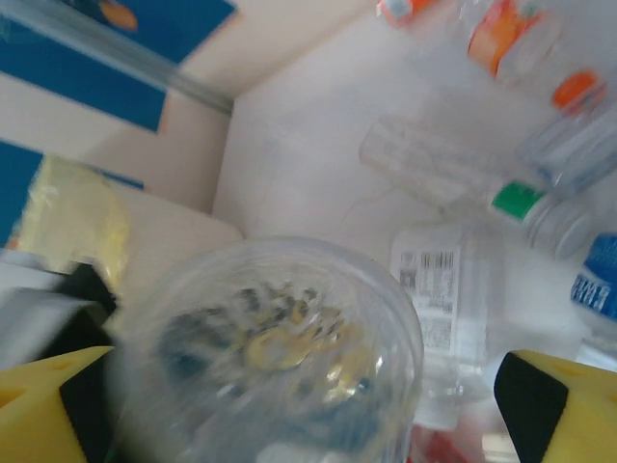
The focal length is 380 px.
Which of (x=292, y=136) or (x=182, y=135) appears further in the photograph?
(x=182, y=135)

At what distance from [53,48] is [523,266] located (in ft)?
2.661

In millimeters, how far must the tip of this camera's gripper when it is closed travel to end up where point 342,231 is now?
384

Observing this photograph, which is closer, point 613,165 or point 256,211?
point 613,165

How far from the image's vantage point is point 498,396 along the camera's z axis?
0.094 meters

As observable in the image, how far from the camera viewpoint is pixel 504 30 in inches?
12.17

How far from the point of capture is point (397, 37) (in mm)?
483

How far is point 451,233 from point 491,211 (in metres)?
0.034

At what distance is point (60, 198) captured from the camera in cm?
43.6

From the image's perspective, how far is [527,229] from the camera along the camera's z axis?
0.269m

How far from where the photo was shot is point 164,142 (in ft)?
2.596

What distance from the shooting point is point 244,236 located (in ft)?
2.159

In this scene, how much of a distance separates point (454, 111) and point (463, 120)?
1.7 centimetres

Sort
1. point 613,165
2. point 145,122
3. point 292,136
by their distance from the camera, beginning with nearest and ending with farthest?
point 613,165 < point 292,136 < point 145,122

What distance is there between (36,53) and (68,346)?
2.513 ft

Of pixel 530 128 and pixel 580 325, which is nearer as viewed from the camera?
pixel 580 325

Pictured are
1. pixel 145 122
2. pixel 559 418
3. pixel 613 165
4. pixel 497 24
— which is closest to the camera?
pixel 559 418

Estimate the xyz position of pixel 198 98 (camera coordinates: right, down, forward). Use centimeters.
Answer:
(-24.0, -29.3, 83.5)

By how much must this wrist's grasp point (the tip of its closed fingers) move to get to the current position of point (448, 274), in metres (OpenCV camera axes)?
(0.110, 0.000, 0.202)

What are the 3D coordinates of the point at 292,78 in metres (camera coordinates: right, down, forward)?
(-0.025, -0.268, 0.663)

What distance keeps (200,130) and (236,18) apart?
28.8 cm

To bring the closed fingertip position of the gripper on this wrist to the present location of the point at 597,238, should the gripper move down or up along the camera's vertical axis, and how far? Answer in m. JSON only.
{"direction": "up", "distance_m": 0.029}

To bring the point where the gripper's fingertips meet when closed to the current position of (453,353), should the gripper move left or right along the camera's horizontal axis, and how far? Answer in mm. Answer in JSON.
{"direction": "right", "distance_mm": 107}

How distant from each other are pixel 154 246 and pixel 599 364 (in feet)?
1.547

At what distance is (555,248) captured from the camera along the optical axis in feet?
0.844

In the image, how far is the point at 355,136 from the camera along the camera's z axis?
0.499m

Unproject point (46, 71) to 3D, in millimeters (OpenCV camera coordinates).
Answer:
(-460, -282, 663)
